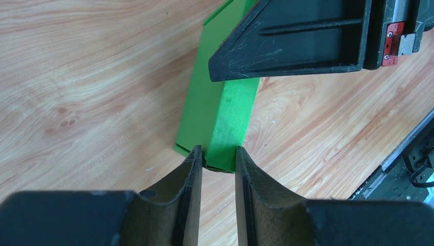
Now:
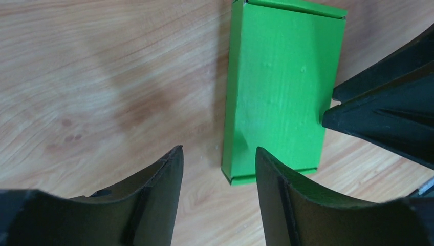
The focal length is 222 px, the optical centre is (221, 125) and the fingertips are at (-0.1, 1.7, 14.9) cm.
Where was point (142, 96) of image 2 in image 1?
[123, 87]
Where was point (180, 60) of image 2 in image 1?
[152, 59]
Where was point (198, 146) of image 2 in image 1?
[173, 128]
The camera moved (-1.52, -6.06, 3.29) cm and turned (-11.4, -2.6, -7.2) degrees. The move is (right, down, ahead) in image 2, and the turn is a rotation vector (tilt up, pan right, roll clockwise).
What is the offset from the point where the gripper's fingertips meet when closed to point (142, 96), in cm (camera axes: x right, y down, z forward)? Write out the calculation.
In image 1: (123, 87)
Lens distortion: small
Without the rotation = (123, 87) rotated by (11.4, 2.6, 7.2) degrees = (138, 28)
Parallax in y = 28 - 96 = -68 px
Pixels from centre = 28 - 125 = -97 px
Depth = (focal length * move down - pixels from centre * move ahead) / parallax = (222 * (-6.06) - (-97) * 3.29) / (-68) = (-1345.32 - (-319.13)) / (-68) = -1026.19 / (-68) = 15.1 cm
Right of the camera = (x - centre x) * depth / focal length = (142 - 221) * 15.1 / 222 = -5.4 cm
Down from the camera = (y - centre y) * depth / focal length = (96 - 125) * 15.1 / 222 = -2.0 cm
Offset = (right, down, depth) - fingertips = (-5.4, -2.0, 15.1) - (-0.1, 1.7, 14.9) = (-5.3, -3.7, 0.2) cm
Between the fingers? no
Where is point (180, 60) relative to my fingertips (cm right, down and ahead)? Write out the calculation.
In image 1: (152, 59)
Lens distortion: small
Without the rotation = (152, 59) rotated by (11.4, 2.6, 7.2) degrees = (170, 0)
Parallax in y = 0 - 60 = -60 px
Pixels from centre = 0 - 125 = -125 px
Depth = (focal length * move down - pixels from centre * move ahead) / parallax = (222 * (-6.06) - (-125) * 3.29) / (-60) = (-1345.32 - (-411.25)) / (-60) = -934.07 / (-60) = 15.6 cm
Right of the camera = (x - centre x) * depth / focal length = (180 - 221) * 15.6 / 222 = -2.9 cm
Down from the camera = (y - centre y) * depth / focal length = (60 - 125) * 15.6 / 222 = -4.6 cm
Offset = (right, down, depth) - fingertips = (-2.9, -4.6, 15.6) - (-0.1, 1.7, 14.9) = (-2.8, -6.3, 0.7) cm
Between the fingers? no
